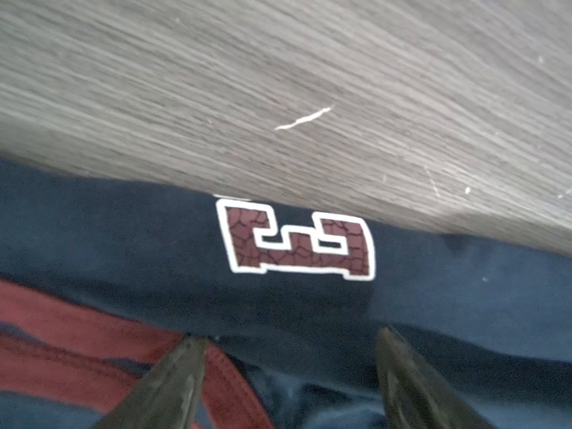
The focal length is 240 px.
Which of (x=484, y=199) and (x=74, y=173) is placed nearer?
(x=74, y=173)

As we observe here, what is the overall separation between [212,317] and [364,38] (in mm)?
115

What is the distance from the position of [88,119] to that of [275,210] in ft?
0.231

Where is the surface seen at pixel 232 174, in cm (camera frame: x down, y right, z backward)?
(-1.4, -2.0, -9.1)

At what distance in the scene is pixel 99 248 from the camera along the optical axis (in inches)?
3.24

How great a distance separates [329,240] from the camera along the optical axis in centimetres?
9.8

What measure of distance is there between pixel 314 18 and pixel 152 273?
0.342 ft

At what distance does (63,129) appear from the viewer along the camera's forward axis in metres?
0.079

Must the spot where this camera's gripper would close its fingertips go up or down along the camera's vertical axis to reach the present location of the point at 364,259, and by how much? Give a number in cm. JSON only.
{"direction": "up", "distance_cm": 3.0}

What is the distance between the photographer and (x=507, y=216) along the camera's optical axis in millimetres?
116

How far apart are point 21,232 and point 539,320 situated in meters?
0.222

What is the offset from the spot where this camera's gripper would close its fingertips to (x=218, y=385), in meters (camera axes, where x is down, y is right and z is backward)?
(0.014, -0.025, 0.001)

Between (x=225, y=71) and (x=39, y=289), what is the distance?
95 mm

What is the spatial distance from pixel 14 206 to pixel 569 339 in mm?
248

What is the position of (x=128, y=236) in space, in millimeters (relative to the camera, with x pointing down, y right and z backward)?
(7, -55, -84)

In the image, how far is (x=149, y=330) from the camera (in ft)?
0.295

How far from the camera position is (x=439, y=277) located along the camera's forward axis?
109mm

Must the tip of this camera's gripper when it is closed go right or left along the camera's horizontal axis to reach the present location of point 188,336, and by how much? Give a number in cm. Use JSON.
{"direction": "left", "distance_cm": 3.4}

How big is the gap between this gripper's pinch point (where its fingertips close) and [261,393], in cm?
2.3

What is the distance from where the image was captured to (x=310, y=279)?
98 mm

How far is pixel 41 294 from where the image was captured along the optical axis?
82 mm

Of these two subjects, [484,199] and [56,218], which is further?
[484,199]

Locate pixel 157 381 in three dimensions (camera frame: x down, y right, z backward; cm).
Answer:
(4.3, -3.6, -6.7)

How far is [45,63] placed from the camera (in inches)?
2.95

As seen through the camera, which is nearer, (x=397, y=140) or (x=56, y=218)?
(x=56, y=218)
